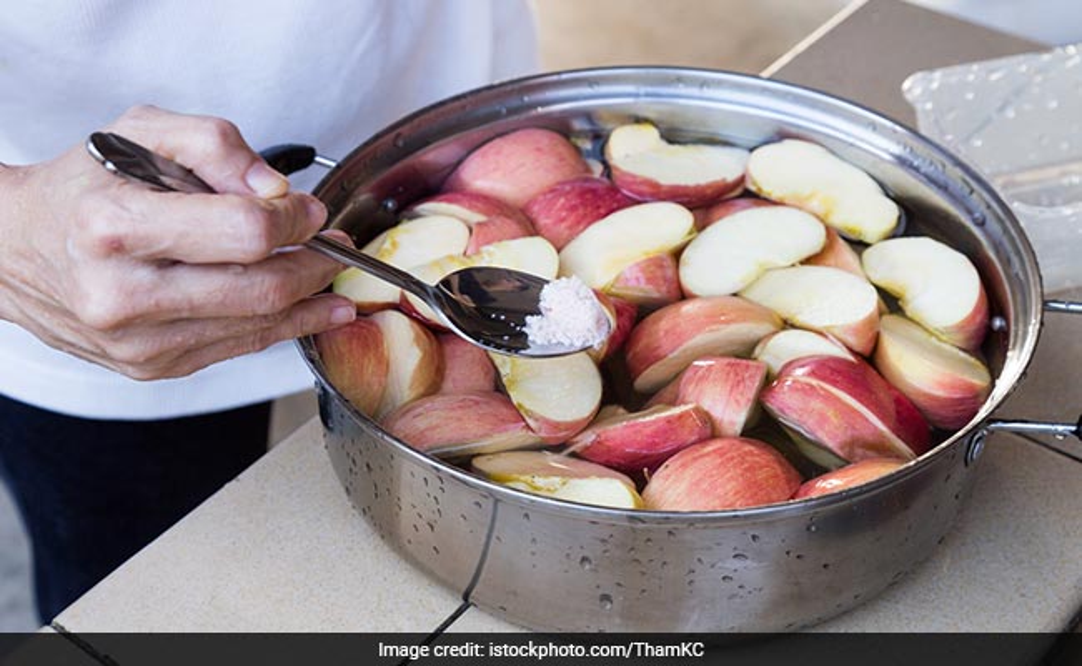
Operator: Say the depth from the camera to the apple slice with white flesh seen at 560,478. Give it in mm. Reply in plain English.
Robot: Roughly 646 millimeters from the viewpoint.
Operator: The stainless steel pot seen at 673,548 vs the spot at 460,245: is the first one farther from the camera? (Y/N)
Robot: N
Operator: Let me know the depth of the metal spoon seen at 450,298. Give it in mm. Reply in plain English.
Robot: Its depth is about 683 millimeters.
